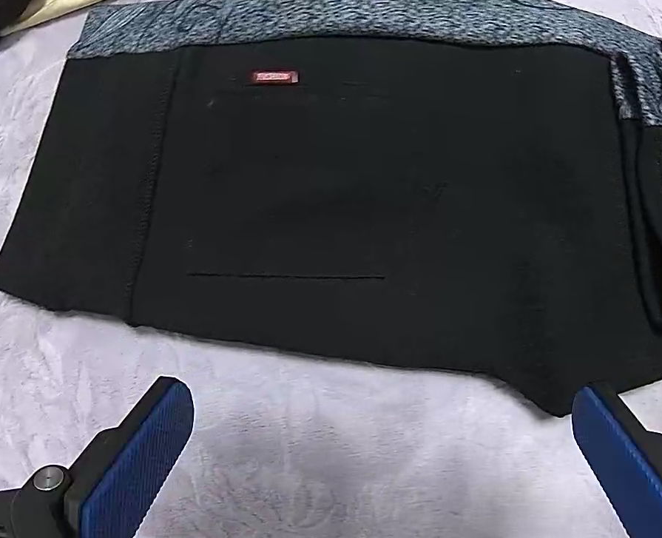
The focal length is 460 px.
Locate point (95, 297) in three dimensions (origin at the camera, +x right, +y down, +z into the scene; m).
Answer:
(-0.119, 0.015, 0.209)

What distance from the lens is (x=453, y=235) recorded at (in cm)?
20.2

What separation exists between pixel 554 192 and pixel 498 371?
0.09 meters

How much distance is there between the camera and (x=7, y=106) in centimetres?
24.2

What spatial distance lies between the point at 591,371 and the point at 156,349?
0.20 m

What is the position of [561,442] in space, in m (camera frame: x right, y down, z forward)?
(0.106, 0.084, 0.185)

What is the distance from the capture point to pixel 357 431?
0.637ft

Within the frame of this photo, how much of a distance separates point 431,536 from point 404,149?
18.2 centimetres

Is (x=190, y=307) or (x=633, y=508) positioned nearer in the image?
(x=633, y=508)

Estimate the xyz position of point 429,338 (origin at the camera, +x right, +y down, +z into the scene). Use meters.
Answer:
(0.043, 0.031, 0.196)

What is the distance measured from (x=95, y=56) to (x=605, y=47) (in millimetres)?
291

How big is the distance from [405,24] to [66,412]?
268mm

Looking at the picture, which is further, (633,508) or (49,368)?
(49,368)

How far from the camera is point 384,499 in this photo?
188 millimetres

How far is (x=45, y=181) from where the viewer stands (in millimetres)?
223

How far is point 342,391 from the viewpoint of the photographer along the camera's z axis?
19.8cm

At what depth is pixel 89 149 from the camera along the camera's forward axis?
0.730 feet

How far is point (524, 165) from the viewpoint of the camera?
0.660ft

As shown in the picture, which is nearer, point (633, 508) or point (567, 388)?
point (633, 508)

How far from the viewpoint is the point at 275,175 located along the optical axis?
0.21m

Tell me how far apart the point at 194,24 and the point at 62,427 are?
0.744 ft
